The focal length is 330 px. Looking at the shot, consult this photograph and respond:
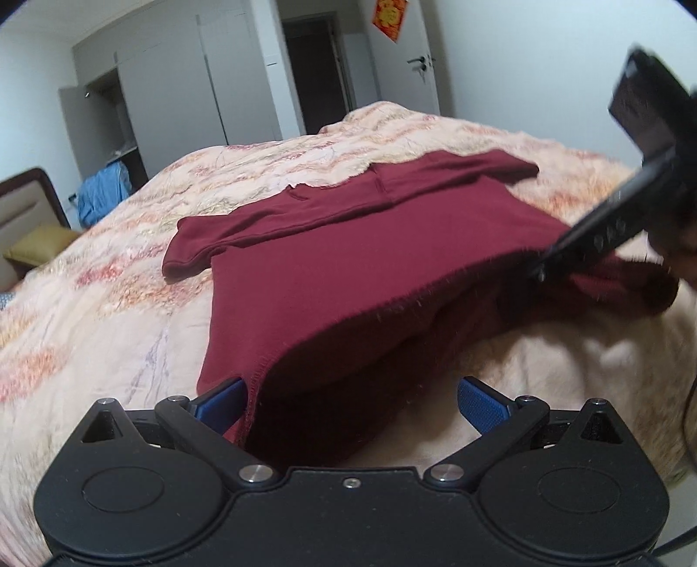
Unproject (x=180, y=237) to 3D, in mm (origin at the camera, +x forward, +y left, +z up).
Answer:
(428, 255, 94)

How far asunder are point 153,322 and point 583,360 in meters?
0.386

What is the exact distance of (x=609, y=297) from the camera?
0.627ft

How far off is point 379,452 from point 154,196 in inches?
54.54

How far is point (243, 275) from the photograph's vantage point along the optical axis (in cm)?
32.4

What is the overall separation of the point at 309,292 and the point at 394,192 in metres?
0.254

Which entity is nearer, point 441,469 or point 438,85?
point 441,469

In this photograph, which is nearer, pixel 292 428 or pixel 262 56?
pixel 292 428

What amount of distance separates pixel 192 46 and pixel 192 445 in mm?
3164

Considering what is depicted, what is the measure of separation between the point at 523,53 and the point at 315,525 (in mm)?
2246

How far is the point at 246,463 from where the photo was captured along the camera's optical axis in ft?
0.213

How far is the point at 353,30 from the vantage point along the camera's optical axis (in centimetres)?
301.0

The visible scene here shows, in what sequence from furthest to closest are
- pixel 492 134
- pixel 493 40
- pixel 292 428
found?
pixel 493 40 > pixel 492 134 > pixel 292 428

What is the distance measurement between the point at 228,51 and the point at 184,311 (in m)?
2.885

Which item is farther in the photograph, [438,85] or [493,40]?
[438,85]

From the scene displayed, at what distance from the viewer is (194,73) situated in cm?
204.4

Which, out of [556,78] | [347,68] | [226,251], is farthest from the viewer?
[347,68]

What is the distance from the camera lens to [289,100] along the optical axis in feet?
7.997

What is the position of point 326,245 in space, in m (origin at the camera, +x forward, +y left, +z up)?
(0.359, 0.029, 0.061)

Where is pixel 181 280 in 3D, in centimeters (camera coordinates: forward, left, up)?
(37.3, 21.8, 2.6)

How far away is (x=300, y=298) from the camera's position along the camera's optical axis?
269mm

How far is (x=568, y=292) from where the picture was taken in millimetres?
199

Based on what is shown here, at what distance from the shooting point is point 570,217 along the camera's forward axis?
1.077ft
